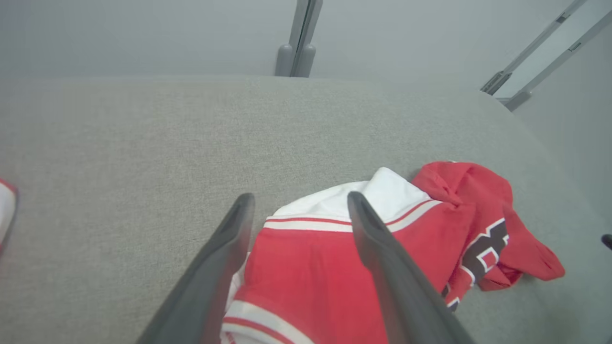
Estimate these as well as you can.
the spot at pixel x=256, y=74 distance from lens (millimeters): 696
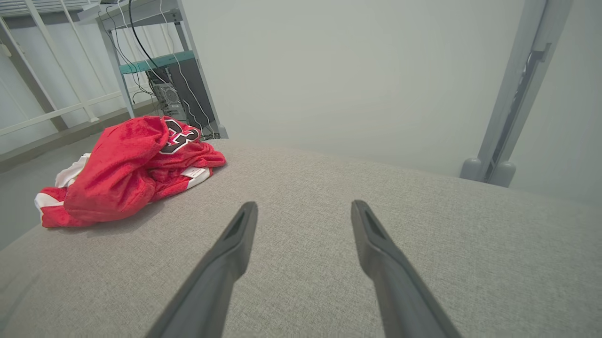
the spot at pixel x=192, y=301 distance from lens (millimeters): 61
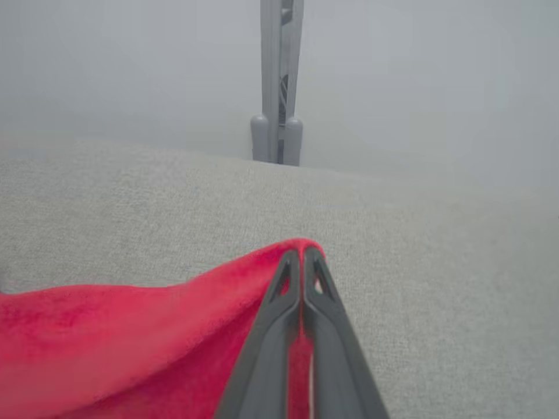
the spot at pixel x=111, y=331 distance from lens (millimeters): 181
